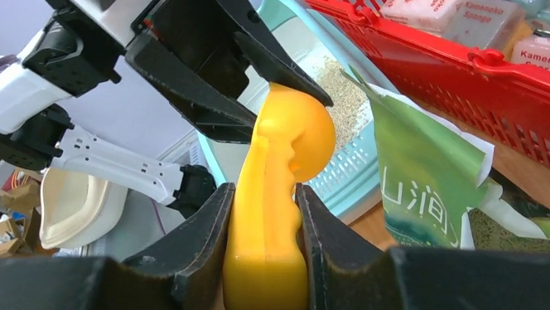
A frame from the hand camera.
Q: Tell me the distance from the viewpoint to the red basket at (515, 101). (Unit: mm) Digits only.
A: 320
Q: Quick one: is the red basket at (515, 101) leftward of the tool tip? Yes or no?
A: No.
